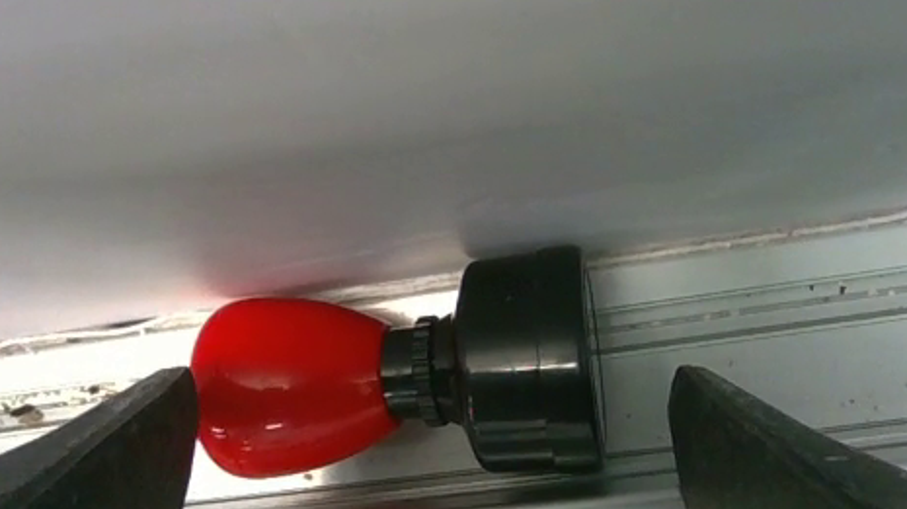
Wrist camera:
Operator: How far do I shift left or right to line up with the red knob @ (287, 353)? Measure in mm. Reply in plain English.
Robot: Relative to the jaws, the side-to-side position of the red knob @ (287, 353) is 25 mm to the left.
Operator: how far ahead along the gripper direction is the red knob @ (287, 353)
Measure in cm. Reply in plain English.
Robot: Along the tool axis, the red knob @ (287, 353) sits beyond the tool tip by 0.7 cm.
